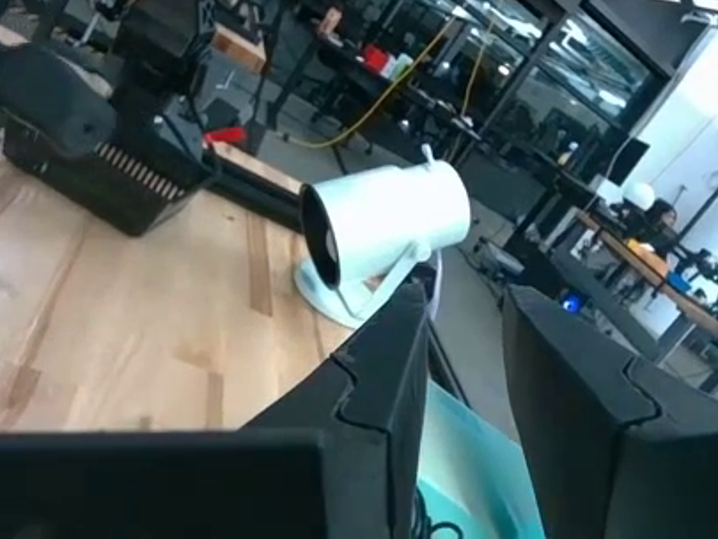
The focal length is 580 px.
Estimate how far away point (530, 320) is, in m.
0.090
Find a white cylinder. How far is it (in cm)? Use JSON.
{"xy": [385, 210], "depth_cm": 54.9}
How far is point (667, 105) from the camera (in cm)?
451.0
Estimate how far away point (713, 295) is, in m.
3.073
